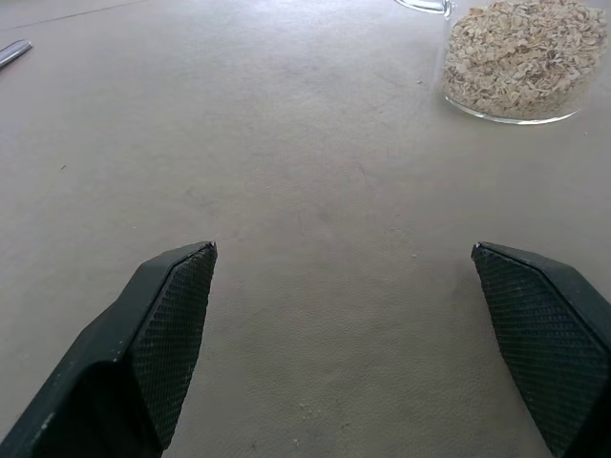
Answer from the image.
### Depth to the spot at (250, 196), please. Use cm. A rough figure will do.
That's 14 centimeters.

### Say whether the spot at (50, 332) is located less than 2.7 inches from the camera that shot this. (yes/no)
No.

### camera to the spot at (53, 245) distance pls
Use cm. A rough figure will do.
Close to 13 centimeters.

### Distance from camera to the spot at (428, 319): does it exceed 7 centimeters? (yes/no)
Yes.

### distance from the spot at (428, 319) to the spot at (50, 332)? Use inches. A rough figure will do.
Close to 4 inches.

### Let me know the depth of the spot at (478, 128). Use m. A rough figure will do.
That's 0.17 meters.

